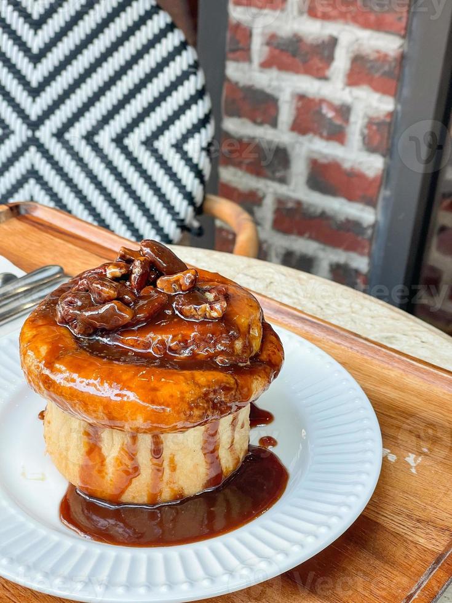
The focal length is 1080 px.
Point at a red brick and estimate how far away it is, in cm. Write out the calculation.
Position in the image: (321, 227)
Edge pixels: (275, 211), (369, 243)
Size in the image = √((369 - 275)² + (243 - 211)²) = 99 px
True size ≈ 19.0 cm
Depth = focal length × true size / size in the image = 1080 × 19.0 / 99 = 207.3 cm
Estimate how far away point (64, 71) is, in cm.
182.4
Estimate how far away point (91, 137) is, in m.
1.885
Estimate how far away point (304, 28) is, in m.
1.930
